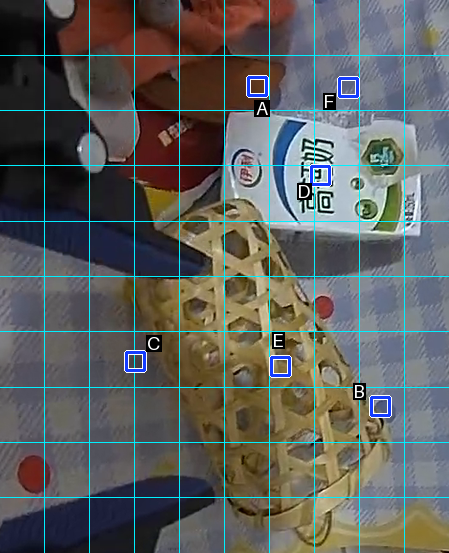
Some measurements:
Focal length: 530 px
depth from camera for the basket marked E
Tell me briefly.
Its depth is about 0.209 m.

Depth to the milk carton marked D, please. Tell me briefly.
Somewhere near 0.276 m.

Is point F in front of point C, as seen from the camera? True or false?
False

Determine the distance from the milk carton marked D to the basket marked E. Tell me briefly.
About 0.116 m, straight-line.

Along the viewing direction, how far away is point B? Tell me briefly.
The camera is 0.302 m from point B.

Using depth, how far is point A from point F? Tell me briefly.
Around 0.060 m, point to point.

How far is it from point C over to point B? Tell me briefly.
The distance is about 0.153 m.

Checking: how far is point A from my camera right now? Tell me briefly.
0.320 m from the camera.

